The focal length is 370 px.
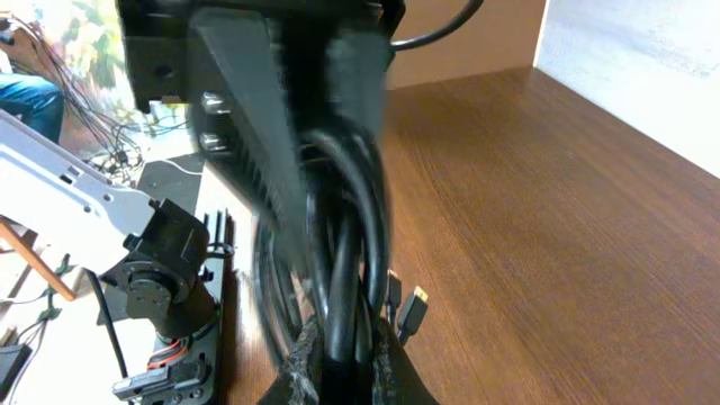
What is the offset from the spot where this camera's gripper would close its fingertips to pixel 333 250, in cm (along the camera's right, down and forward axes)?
(-0.6, -2.2, 0.6)

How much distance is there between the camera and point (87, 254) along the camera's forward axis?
0.30m

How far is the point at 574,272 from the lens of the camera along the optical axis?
0.45 m

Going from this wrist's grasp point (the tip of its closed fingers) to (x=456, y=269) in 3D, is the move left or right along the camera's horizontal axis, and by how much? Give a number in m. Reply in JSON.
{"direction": "right", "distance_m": 0.127}

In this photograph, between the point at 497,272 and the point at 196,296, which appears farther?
the point at 497,272

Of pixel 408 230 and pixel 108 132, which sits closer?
pixel 408 230

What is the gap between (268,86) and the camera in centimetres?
10.6

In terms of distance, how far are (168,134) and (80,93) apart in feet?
1.58

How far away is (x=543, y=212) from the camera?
0.54 metres

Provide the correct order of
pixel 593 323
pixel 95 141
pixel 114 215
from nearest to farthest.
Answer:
pixel 114 215
pixel 593 323
pixel 95 141

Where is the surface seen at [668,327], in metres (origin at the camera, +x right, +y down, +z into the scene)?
(0.335, 0.135, 0.388)

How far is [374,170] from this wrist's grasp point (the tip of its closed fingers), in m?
0.05

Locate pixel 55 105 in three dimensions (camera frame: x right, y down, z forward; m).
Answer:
(-1.189, -0.381, 1.427)

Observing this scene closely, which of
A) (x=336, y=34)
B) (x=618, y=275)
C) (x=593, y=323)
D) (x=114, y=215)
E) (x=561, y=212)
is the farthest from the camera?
(x=561, y=212)

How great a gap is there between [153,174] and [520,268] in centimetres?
207.9

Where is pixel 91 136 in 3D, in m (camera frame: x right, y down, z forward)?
(-1.514, -0.372, 2.067)

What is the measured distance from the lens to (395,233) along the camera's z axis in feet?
1.71

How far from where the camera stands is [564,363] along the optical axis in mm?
367

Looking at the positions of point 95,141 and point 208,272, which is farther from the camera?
point 95,141

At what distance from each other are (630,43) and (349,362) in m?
0.84

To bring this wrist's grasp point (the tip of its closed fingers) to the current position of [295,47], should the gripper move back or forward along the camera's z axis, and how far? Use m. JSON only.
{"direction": "forward", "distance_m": 0.030}

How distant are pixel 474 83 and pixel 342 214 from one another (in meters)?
0.87

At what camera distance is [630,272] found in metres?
0.45

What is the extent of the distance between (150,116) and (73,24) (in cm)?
56.4

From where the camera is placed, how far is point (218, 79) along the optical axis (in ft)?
0.36

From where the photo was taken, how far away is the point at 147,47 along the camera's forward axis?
0.11 meters

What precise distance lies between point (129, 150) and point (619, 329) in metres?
2.49
